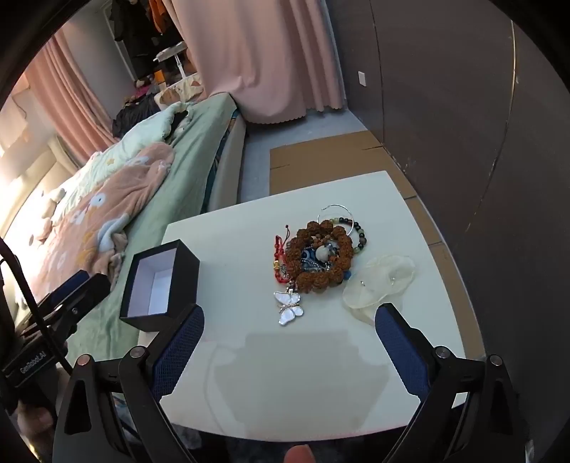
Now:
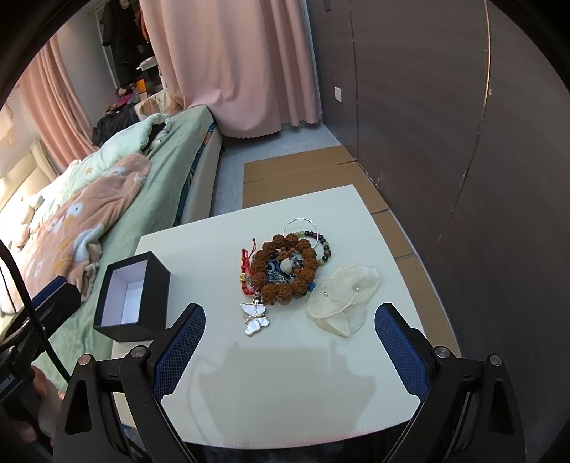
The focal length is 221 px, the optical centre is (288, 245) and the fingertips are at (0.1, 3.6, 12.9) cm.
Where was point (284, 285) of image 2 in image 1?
[321, 274]
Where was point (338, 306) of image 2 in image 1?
[374, 296]
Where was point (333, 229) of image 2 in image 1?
[367, 216]
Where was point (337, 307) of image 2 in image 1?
[373, 297]
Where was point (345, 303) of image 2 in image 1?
[381, 293]
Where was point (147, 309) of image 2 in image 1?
[176, 299]
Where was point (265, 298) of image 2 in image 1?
[300, 287]
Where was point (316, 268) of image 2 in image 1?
[352, 256]
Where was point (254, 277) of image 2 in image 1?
[289, 266]
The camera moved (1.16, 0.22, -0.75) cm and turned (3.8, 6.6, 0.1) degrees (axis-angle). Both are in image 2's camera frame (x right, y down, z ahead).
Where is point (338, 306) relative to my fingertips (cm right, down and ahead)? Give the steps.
Match in image 1: (374, 296)
Lens distortion: too large to triangulate
Estimated depth: about 21.7 cm
Right of the camera: about 5.1 cm
Down from the camera: about 6.3 cm
Offset = (right, down, depth) - fingertips = (5.1, 6.3, 21.7) - (0.1, 3.6, 12.9) = (5.0, 2.7, 8.8) cm
If I closed now, would that point be between the fingertips? no
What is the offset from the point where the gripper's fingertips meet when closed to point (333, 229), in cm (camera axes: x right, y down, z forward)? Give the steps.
Match in image 1: (367, 216)
Lens distortion: small
With the camera's turn undone = (367, 216) rotated by (-3.8, -6.6, -0.1) degrees = (339, 231)
Parallax in x = 339 - 333 = 6 px, too small to triangulate
Estimated depth: about 31.0 cm
Right of the camera = (x - centre x) * depth / focal length = (333 - 288) * 31.0 / 221 = 6.3 cm
Down from the camera = (y - centre y) * depth / focal length = (229 - 245) * 31.0 / 221 = -2.2 cm
Offset = (right, down, depth) - fingertips = (6.3, -2.2, 31.0) - (0.1, 3.6, 12.9) = (6.2, -5.8, 18.1) cm
If I closed now, would that point be between the fingertips? no
